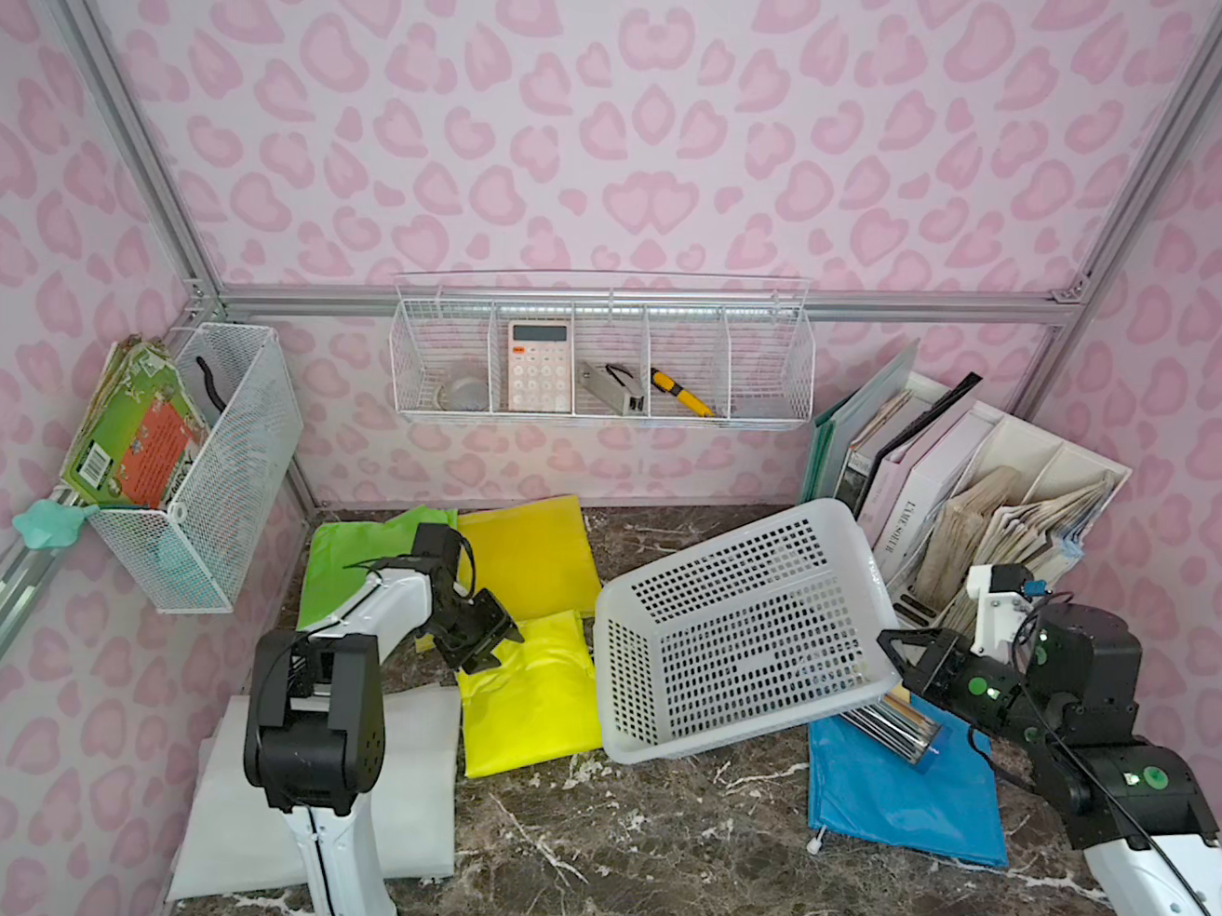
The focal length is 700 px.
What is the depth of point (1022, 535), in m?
0.85
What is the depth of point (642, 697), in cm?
90.3
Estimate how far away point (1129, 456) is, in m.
0.92
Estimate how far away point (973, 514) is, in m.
0.94
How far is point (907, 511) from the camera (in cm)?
93.5
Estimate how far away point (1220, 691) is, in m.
0.79
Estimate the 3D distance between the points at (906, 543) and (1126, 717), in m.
0.48
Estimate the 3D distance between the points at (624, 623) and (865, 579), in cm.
32.8
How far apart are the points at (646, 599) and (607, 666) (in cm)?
12.1
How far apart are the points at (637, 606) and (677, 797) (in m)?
0.25
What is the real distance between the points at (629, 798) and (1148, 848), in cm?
56.5
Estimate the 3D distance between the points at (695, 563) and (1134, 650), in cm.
49.5
